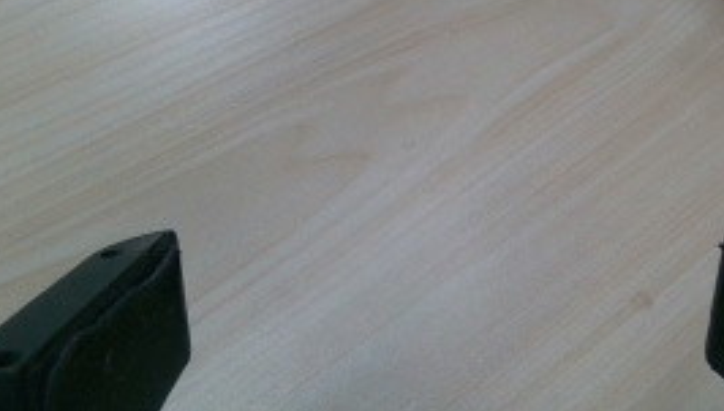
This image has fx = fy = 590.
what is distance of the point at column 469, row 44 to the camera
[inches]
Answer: Somewhere near 8.4 inches.
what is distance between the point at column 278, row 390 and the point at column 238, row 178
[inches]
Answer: About 2.6 inches.
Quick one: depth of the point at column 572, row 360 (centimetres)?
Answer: Somewhere near 16.0 centimetres.
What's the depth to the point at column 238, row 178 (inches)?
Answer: 7.3 inches, roughly.
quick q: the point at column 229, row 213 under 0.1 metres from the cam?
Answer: no
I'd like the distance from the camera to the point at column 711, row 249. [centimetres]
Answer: 17.7 centimetres, roughly.
